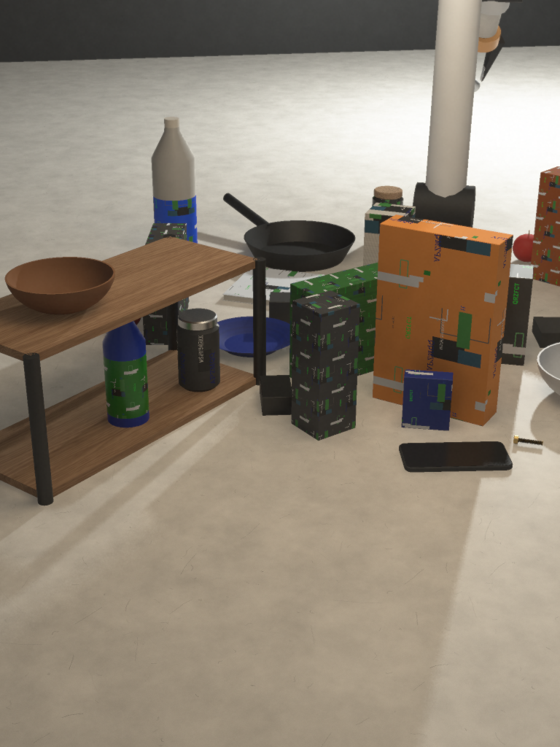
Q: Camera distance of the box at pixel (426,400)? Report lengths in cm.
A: Depth: 166 centimetres.
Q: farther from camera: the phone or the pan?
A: It would be the pan.
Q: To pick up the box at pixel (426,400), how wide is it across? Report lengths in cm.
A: The box at pixel (426,400): about 7 centimetres.
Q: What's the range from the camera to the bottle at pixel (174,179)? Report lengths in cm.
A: Depth: 222 centimetres.
